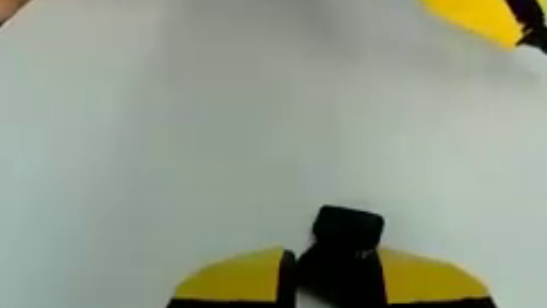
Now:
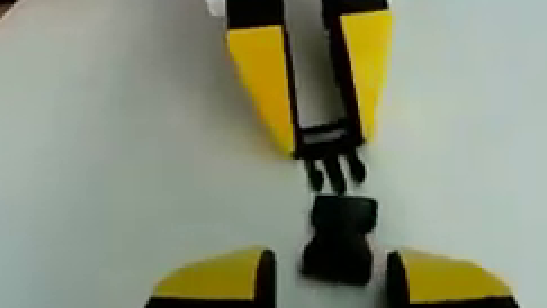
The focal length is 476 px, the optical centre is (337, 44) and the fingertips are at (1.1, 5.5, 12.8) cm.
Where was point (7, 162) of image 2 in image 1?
[32, 142]
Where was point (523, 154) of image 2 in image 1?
out of view
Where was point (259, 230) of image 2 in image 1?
[281, 231]
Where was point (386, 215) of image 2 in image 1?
[404, 229]
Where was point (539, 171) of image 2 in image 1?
out of view
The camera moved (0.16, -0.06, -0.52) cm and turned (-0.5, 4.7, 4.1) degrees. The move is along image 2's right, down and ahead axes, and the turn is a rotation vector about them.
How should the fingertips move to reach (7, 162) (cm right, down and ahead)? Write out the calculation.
In image 1: (32, 142)
Lens distortion: too large to triangulate
Estimated depth: about 16.9 cm
Right of the camera: about -14.6 cm
Down from the camera: about 5.3 cm
From the fingertips = (right, down, depth) - fingertips = (-14.6, 5.3, 16.9) - (1.1, 5.5, 12.8) = (-15.7, -0.2, 4.1) cm
Between the fingers? no
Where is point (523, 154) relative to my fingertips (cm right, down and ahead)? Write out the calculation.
In image 1: out of view, so can't triangulate
Estimated depth: about 17.4 cm
Right of the camera: about 7.3 cm
Down from the camera: about 4.3 cm
From the fingertips = (right, down, depth) - fingertips = (7.3, 4.3, 17.4) - (1.1, 5.5, 12.8) = (6.2, -1.2, 4.6) cm
Between the fingers? no
